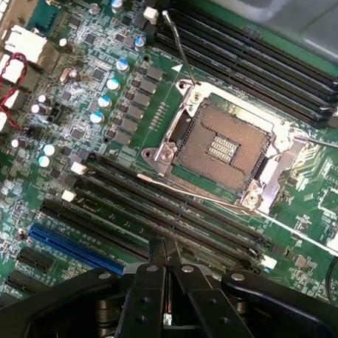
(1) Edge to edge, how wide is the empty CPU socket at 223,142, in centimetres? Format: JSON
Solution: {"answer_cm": 5.6}
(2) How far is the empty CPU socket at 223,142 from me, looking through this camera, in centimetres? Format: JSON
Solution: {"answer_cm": 21.3}
